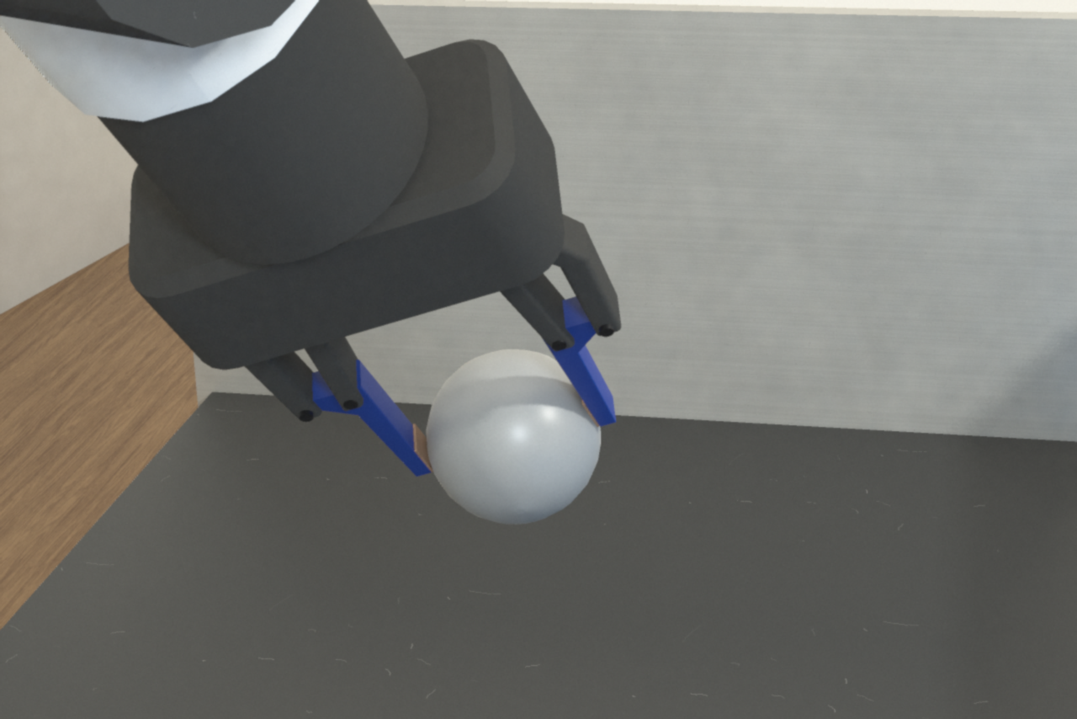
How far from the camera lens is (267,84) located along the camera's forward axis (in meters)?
0.479

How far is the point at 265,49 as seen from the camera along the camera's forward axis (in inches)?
18.42

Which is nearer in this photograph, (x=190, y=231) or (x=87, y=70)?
(x=87, y=70)

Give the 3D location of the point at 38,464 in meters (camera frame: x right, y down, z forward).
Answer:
(-0.843, 0.177, 3.466)

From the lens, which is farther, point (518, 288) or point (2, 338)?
point (2, 338)

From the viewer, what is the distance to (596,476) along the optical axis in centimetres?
135.8

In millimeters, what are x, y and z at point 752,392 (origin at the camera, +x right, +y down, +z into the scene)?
(149, 23, 1428)

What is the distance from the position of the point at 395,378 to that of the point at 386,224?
95.0 centimetres

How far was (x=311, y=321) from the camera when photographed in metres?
0.560

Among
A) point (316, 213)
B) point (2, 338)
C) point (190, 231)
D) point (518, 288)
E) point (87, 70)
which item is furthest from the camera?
point (2, 338)

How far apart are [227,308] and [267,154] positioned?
0.071 metres

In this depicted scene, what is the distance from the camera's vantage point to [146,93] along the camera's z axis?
467mm

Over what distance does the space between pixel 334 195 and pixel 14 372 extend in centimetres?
347.5

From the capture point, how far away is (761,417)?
1.434 m

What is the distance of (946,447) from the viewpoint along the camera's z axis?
4.563 ft

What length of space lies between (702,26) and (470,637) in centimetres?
44.0

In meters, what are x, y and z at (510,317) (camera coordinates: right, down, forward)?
(-0.020, -0.029, 1.443)

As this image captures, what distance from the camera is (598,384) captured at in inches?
25.35

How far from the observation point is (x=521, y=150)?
536mm

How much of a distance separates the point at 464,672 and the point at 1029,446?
0.469 meters

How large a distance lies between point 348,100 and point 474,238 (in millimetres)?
57

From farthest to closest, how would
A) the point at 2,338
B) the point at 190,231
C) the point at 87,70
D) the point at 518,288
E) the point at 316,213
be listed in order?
the point at 2,338
the point at 518,288
the point at 190,231
the point at 316,213
the point at 87,70
